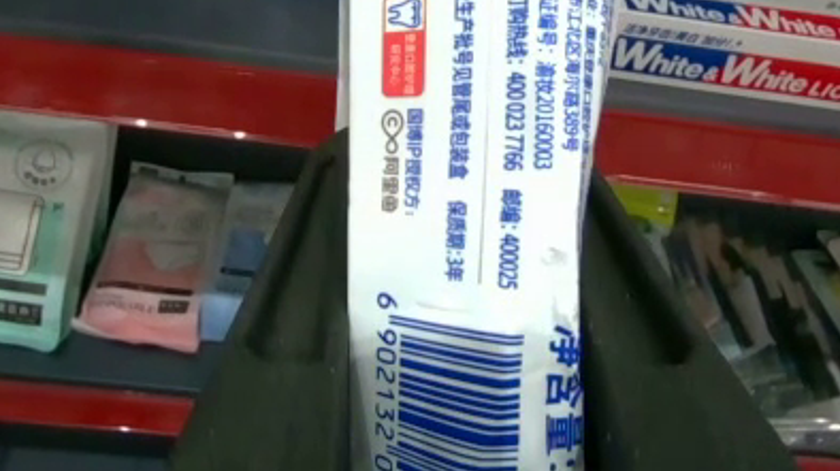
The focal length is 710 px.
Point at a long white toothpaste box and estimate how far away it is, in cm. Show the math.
Position in the image: (713, 41)
Endpoints: (752, 95), (767, 5)
Apparent span = sqrt((767 - 752)^2 + (95 - 5)^2) = 91 px
Actual span: about 4.9 cm
Distance from the camera = focal length * actual span / apparent span = 710 * 4.9 / 91 = 38.2 cm
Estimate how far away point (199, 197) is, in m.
0.791
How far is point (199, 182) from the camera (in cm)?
81.4
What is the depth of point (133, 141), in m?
0.817
